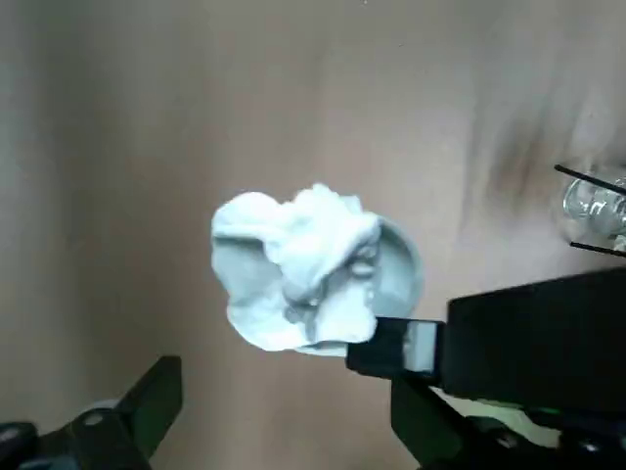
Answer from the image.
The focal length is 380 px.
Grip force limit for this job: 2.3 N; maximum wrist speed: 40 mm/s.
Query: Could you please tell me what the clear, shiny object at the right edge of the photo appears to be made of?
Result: Clear glass or plastic
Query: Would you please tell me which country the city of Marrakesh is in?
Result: Morocco
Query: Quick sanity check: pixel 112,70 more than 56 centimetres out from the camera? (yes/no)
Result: no
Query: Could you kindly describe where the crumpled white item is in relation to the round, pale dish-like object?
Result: The crumpled white item is on top of the round, pale dish-like object, partly covering it.
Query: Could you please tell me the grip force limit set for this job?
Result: The grip force limit for this job is 2.3 N.
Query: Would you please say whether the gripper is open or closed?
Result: Open
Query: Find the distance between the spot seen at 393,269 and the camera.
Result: The camera is 15.0 centimetres from the spot seen at 393,269.
